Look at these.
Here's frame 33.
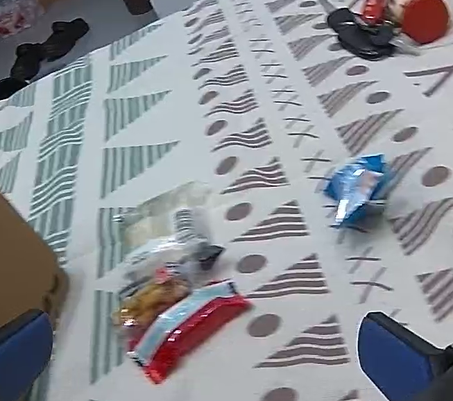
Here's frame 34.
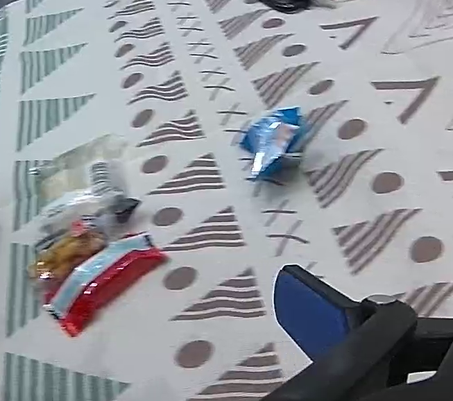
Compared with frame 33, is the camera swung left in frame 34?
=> No
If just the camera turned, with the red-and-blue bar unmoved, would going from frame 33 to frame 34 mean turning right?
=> Yes
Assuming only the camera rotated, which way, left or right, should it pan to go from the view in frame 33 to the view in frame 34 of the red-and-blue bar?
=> Right
